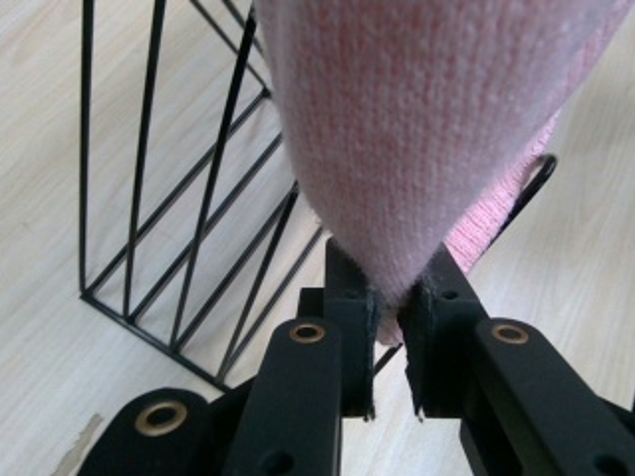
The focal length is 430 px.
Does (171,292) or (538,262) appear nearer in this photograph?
(171,292)

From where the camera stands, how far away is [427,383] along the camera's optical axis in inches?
3.18

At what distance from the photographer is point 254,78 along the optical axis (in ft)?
1.10

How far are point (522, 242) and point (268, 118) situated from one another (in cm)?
20.9

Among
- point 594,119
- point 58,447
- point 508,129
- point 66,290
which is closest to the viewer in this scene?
point 508,129

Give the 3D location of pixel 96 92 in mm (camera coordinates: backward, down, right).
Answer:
(-315, -105, -158)

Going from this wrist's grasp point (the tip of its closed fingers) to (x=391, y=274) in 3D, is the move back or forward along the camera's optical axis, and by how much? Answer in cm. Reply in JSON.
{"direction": "back", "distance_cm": 2.5}

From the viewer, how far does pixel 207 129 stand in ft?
1.02

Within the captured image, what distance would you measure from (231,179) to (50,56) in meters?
0.16

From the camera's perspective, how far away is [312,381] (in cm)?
6.2

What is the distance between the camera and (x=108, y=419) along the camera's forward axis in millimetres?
239

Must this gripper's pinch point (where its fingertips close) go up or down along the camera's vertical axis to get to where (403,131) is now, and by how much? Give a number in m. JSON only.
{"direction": "up", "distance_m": 0.023}

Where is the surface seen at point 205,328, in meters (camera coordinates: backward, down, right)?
(-0.262, 0.054, -0.067)

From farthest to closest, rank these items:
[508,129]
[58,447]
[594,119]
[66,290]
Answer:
[594,119] → [66,290] → [58,447] → [508,129]

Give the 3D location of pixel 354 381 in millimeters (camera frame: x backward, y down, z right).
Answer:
(-81, 27, 7)

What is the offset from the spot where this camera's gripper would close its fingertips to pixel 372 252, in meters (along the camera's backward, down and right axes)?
(0.027, -0.003, -0.006)

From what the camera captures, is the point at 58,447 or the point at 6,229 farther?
the point at 6,229

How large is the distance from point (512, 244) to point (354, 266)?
0.25 metres

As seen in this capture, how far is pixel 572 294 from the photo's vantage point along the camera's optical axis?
296 mm

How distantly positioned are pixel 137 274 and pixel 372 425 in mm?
169

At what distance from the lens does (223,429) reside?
0.210 feet

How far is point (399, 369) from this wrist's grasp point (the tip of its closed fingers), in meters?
0.17

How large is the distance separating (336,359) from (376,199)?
0.093 feet

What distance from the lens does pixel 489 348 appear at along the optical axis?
0.223 ft

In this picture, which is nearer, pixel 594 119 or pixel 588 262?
pixel 588 262

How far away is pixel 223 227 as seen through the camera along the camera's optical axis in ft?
0.95

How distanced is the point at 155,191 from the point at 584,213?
31.7 centimetres
